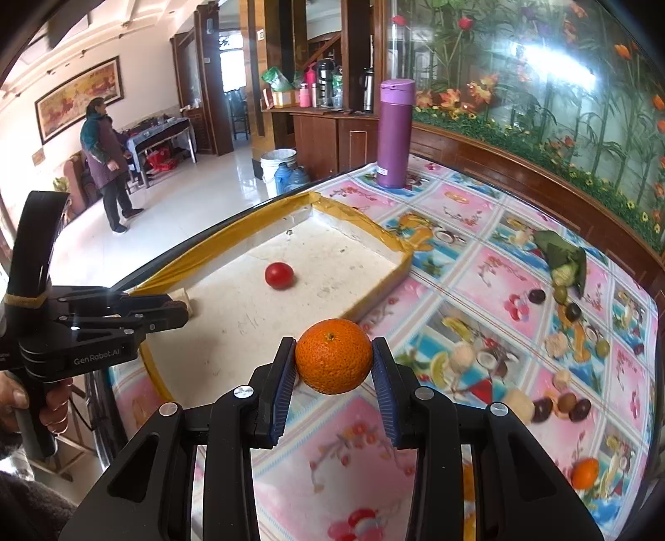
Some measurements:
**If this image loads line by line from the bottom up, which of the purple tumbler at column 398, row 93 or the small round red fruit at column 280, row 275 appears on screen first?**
the small round red fruit

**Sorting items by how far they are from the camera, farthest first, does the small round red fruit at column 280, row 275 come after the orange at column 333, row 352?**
no

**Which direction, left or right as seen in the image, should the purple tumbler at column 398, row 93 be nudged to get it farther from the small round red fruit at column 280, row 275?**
right

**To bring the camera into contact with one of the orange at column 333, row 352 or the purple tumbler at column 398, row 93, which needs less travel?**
the orange

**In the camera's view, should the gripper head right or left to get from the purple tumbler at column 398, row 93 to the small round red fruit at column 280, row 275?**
left

